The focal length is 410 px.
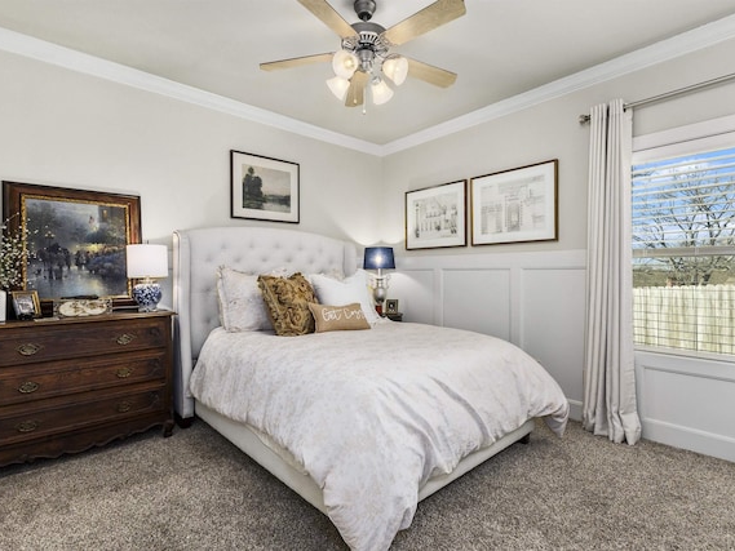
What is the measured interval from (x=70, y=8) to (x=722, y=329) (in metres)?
4.23

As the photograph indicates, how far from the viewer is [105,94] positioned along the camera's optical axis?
2.92 meters

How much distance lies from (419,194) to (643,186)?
2064 mm

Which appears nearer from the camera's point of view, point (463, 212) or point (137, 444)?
point (137, 444)

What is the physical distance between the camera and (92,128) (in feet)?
9.43

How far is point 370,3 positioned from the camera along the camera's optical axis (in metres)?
2.13

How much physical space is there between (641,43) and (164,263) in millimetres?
3494

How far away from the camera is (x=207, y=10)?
2.28 metres

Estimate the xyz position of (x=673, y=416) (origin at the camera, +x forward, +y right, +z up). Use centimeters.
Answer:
(258, 198, -91)

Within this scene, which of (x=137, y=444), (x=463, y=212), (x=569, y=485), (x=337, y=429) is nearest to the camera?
(x=337, y=429)

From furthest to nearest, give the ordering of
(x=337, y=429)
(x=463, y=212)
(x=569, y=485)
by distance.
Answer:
(x=463, y=212)
(x=569, y=485)
(x=337, y=429)

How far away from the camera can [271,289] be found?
2.94 m

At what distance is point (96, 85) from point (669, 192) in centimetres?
397

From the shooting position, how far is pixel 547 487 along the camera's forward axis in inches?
81.9

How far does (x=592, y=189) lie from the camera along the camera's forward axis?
9.29 ft

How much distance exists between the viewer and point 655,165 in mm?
2665

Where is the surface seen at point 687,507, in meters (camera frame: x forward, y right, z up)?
(1.89, 1.52, -1.10)

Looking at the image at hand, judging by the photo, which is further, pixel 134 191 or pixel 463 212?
pixel 463 212

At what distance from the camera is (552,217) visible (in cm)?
321

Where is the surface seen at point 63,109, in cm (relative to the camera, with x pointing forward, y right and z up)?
(277, -204, 112)

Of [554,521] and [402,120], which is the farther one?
[402,120]

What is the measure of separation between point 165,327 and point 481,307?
2.56 meters

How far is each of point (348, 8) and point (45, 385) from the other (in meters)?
2.70
